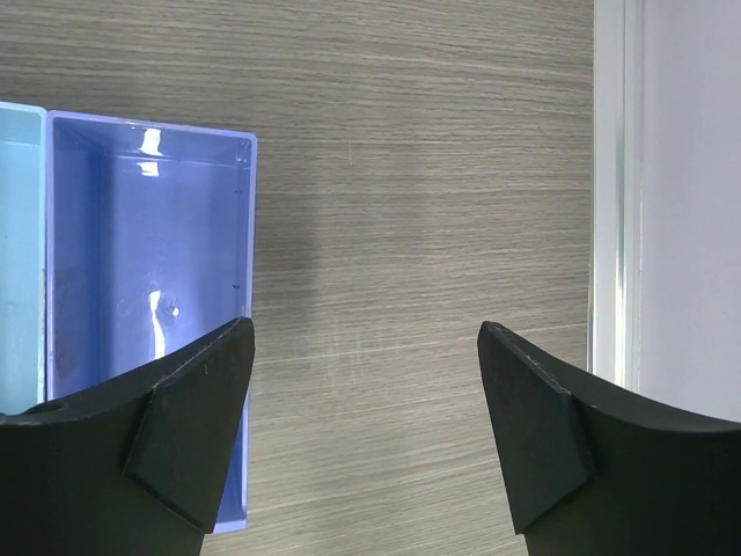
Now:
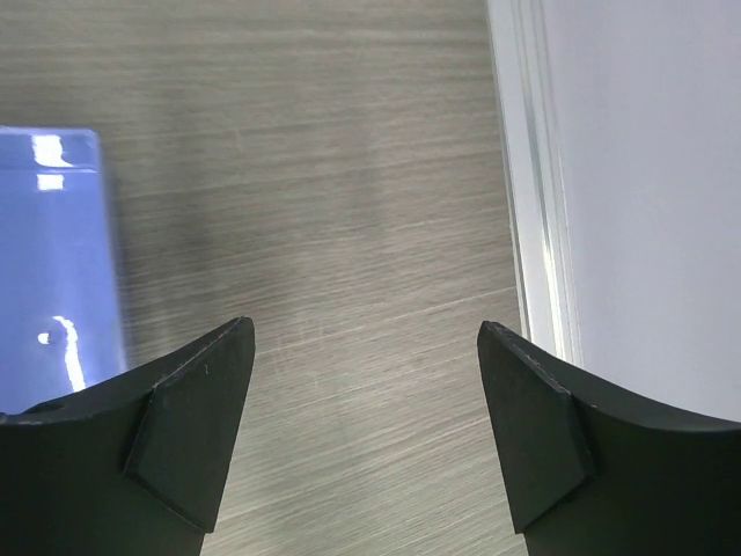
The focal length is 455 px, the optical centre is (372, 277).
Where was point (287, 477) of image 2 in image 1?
[347, 475]
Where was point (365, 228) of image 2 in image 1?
[452, 249]
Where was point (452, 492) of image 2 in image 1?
[497, 517]
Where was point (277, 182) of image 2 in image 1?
[378, 195]
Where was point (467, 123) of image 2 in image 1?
[561, 159]
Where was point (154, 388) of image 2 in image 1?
on the gripper
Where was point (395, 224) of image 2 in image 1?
[480, 248]
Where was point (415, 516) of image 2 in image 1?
[459, 533]
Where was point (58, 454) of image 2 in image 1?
on the gripper
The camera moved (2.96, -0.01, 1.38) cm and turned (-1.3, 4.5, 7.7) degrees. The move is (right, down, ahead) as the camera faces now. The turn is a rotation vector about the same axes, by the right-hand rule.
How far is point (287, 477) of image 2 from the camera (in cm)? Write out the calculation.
Match in image 1: (347, 475)
Lens distortion: small
With the camera's turn undone = (347, 475) rotated by (1.3, -4.5, -7.7) degrees = (338, 468)
Parallax in x = 338 - 287 = 51 px
Pixels from centre = 338 - 372 = -34 px
Depth = (focal length * move right - pixels from centre * move ahead) / parallax = (455 * 2.96 - (-34) * 1.38) / 51 = (1346.8 - (-46.92)) / 51 = 1393.72 / 51 = 27.3 cm
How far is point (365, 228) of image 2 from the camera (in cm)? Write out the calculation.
Match in image 1: (452, 249)
Lens distortion: small
With the camera's turn undone = (452, 249) rotated by (1.3, -4.5, -7.7) degrees = (411, 231)
Parallax in x = 411 - 365 = 46 px
Pixels from centre = 411 - 372 = 39 px
Depth = (focal length * move right - pixels from centre * move ahead) / parallax = (455 * 2.96 - 39 * 1.38) / 46 = (1346.8 - 53.82) / 46 = 1292.98 / 46 = 28.1 cm
